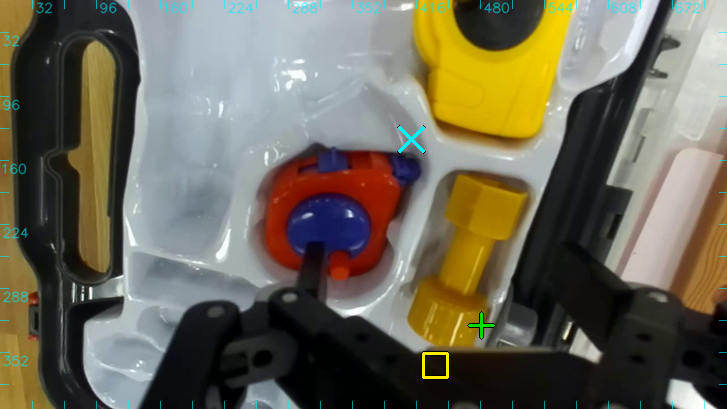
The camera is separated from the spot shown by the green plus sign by 16 centimeters.
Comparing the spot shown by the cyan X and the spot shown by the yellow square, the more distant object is the spot shown by the cyan X.
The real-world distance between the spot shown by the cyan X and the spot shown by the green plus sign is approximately 8 centimeters.
